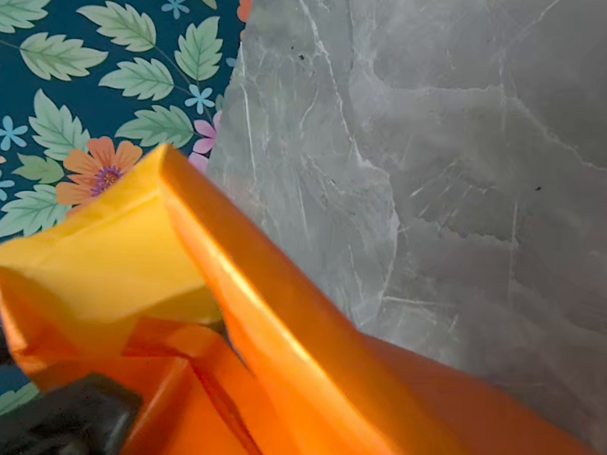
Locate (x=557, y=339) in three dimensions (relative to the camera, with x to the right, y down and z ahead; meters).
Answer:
(0.110, 0.047, 0.200)

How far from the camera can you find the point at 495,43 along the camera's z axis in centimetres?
27.3

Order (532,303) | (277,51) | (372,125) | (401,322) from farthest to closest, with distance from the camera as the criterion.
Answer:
(277,51) > (372,125) > (401,322) > (532,303)

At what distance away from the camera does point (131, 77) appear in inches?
27.66

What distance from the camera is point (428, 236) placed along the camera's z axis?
0.957ft

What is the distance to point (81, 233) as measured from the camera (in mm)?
150

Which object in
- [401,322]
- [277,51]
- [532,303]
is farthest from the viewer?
[277,51]

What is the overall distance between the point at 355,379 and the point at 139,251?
0.241 feet

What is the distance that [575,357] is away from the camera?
191 mm

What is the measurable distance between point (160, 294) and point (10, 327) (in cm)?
4.1

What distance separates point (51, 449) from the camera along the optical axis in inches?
5.78

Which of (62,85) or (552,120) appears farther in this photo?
(62,85)

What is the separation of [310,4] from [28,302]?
1.366 feet

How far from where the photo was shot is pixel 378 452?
8.4 cm

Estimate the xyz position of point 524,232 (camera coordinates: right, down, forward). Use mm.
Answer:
(106, 2, 228)

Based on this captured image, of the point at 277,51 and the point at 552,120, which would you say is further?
the point at 277,51

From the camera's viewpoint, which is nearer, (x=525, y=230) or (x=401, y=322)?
(x=525, y=230)

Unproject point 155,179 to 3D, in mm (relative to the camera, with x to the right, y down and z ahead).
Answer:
(-30, -10, 132)

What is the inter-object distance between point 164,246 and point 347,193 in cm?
25.0

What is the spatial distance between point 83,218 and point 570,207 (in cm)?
17.8

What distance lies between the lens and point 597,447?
17.4 centimetres

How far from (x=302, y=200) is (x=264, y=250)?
0.328 metres

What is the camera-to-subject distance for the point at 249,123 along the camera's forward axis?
1.905 ft
